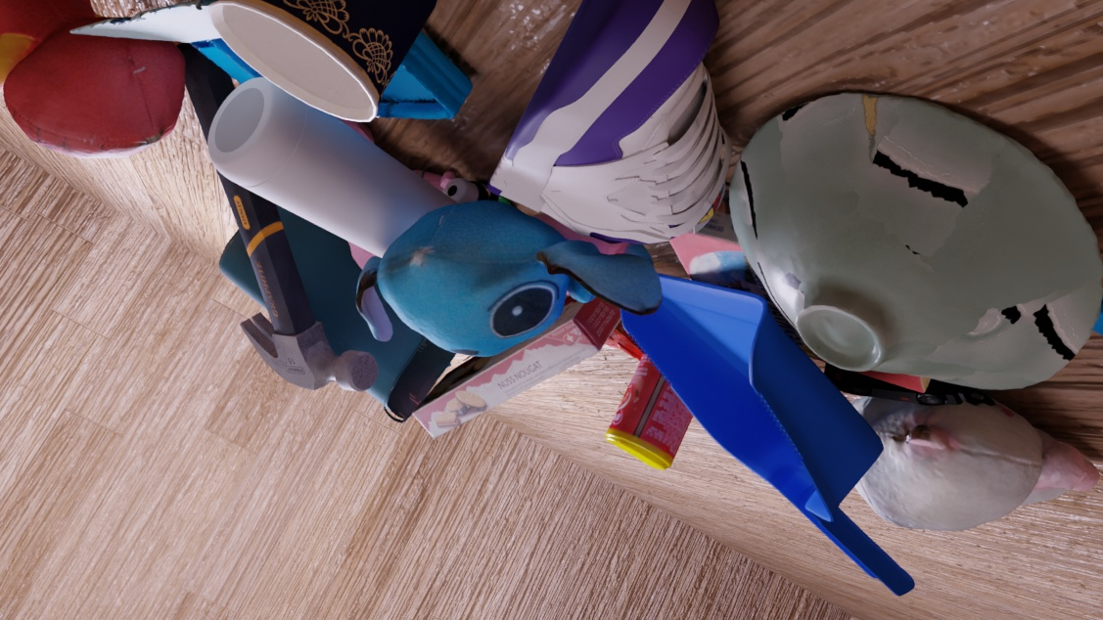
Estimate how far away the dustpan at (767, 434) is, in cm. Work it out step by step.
Endpoints: (661, 282), (911, 578)
True size ≈ 25.5 cm
Size in pixels = √((911 − 661)² + (578 − 282)²) = 387 px
Focal length ≈ 900 px
Depth = focal length × true size ÷ size in pixels = 900 × 25.5 ÷ 387 = 59.3 cm
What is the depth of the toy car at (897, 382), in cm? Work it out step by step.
Endpoints: (827, 378), (992, 401)
True size ≈ 10.9 cm
Size in pixels = √((992 − 827)² + (401 − 378)²) = 167 px
Depth = focal length × true size ÷ size in pixels = 900 × 10.9 ÷ 167 = 58.7 cm
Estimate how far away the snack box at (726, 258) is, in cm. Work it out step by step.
Endpoints: (713, 209), (921, 394)
True size ≈ 16.9 cm
Size in pixels = √((921 − 713)² + (394 − 209)²) = 278 px
Depth = focal length × true size ÷ size in pixels = 900 × 16.9 ÷ 278 = 54.7 cm
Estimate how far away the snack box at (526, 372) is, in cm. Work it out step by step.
Endpoints: (417, 420), (617, 309)
True size ≈ 22.1 cm
Size in pixels = √((617 − 417)² + (420 − 309)²) = 229 px
Depth = focal length × true size ÷ size in pixels = 900 × 22.1 ÷ 229 = 86.9 cm
